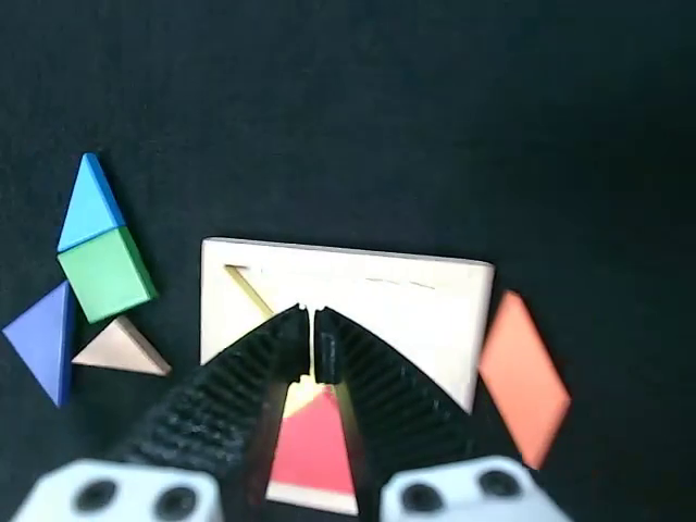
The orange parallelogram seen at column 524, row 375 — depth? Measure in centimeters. 20.8 cm
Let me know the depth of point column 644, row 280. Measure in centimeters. 19.3 cm
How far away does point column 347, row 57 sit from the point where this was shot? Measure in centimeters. 19.6 cm
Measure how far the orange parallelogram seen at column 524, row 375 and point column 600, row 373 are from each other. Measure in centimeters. 3.0 cm
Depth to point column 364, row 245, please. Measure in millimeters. 210 mm
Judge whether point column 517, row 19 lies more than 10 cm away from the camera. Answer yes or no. Yes
